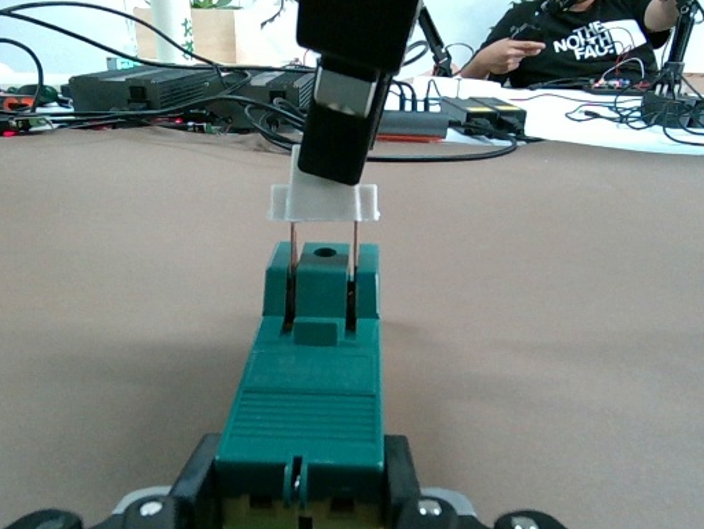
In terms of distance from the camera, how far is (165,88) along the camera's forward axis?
67.7cm

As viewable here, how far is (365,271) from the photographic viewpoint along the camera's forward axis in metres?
0.192

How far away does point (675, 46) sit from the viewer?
101.2 centimetres

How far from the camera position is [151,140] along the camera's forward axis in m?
0.601

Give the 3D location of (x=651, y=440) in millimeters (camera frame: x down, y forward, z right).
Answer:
(61, 182, 104)

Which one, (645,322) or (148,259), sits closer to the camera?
(645,322)

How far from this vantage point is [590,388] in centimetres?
20.8

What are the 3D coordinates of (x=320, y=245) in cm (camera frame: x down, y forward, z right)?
(-0.7, 20.9, -1.2)

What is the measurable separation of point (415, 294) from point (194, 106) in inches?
18.68

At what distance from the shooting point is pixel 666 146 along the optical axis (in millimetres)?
641

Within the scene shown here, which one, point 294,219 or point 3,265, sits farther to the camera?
point 3,265

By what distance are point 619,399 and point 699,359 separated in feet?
0.181

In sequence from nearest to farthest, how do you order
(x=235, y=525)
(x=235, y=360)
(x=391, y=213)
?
(x=235, y=525) < (x=235, y=360) < (x=391, y=213)

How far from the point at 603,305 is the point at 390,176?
255 mm

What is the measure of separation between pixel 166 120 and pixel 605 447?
2.041 ft

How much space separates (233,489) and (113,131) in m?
0.612

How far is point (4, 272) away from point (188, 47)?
2.657ft

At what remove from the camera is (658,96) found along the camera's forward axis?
0.812 meters

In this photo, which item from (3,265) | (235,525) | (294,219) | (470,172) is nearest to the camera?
(235,525)

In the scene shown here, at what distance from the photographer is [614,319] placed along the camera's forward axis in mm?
258

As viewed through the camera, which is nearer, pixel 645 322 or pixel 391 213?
pixel 645 322

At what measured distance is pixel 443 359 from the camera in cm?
22.5

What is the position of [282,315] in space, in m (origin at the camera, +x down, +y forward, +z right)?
(0.018, 0.189, -0.025)
